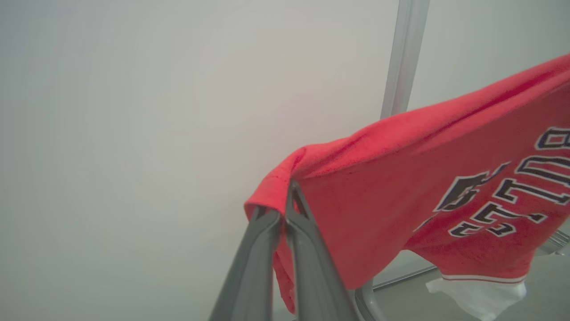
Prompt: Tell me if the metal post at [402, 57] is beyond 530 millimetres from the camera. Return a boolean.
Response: false

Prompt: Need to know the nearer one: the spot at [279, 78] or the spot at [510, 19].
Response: the spot at [279, 78]

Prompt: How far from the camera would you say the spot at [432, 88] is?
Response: roughly 433 millimetres

